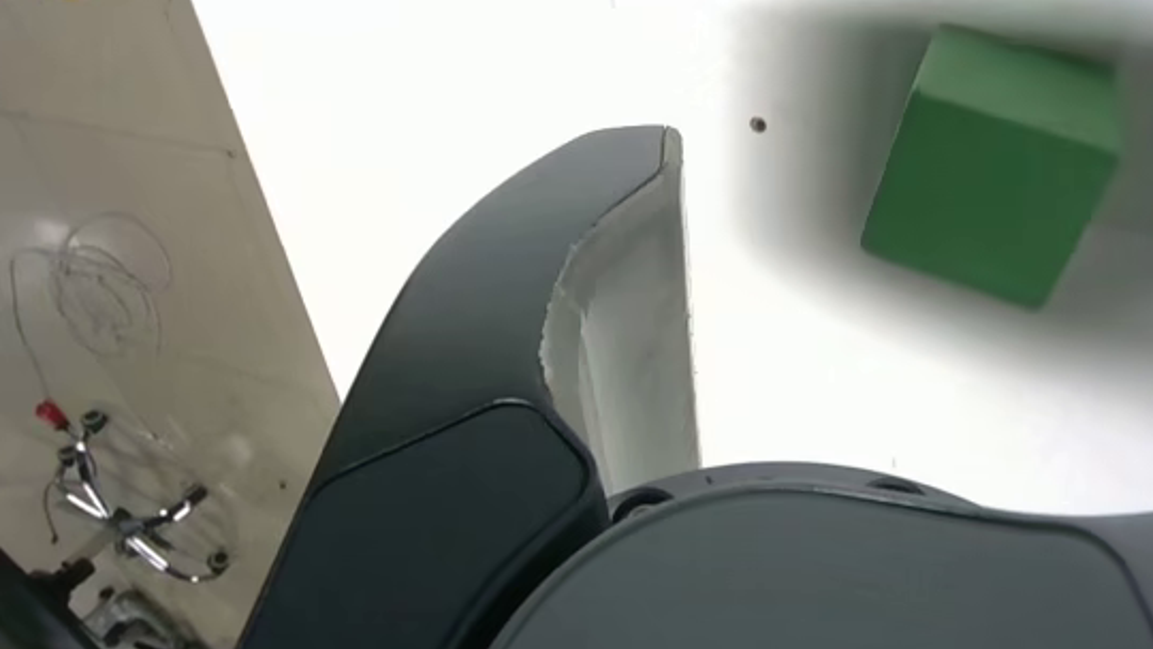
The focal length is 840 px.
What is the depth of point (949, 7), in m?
0.19
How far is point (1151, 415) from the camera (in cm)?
22.1
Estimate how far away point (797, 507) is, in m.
0.06
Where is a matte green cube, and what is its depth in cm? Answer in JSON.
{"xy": [991, 163], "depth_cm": 16.1}
